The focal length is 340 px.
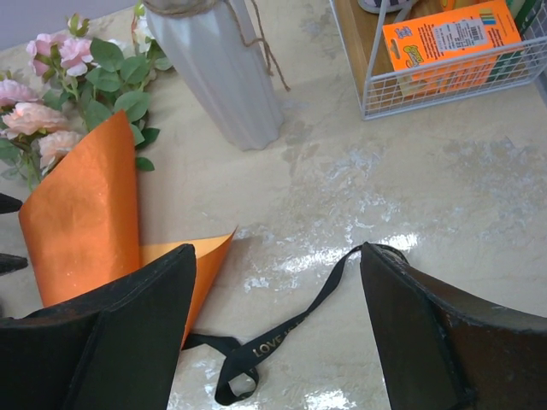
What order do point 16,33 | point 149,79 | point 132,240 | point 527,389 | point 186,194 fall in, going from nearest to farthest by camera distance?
1. point 527,389
2. point 132,240
3. point 186,194
4. point 149,79
5. point 16,33

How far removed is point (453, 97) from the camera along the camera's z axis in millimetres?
400

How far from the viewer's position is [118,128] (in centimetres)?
39.5

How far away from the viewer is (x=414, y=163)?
0.39 metres

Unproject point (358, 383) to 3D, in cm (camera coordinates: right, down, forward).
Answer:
(8.1, 17.9, 34.5)

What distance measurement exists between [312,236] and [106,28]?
0.48 meters

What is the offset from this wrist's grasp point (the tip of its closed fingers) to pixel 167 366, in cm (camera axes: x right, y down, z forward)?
(-3.6, 3.4, -3.7)

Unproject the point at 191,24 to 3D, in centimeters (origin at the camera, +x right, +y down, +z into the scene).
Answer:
(-6.4, -13.4, 23.9)

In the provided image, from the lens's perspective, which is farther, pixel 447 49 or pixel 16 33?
pixel 16 33

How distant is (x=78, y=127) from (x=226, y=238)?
29.2cm

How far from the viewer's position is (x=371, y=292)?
13.0 cm

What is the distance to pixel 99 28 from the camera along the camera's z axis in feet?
1.77

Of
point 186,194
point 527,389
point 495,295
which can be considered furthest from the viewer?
point 186,194

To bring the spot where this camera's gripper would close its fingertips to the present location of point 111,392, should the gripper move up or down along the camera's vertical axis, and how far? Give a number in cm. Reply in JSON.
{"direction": "down", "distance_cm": 2.4}

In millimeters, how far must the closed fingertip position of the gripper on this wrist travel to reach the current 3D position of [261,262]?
251

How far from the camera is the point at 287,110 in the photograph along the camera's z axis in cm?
43.9

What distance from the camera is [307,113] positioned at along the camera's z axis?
434 millimetres

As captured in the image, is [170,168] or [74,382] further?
[170,168]

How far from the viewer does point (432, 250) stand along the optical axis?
364 millimetres

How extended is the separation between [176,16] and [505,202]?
1.202 feet

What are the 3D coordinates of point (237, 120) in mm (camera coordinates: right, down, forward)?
(-46, -95, 357)

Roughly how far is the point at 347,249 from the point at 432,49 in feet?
0.77

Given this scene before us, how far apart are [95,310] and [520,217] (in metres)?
0.41

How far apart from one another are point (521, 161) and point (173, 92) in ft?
1.48

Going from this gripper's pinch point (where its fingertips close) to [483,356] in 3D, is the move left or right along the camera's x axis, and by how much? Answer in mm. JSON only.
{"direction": "right", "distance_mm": 38}

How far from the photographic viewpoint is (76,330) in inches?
2.45
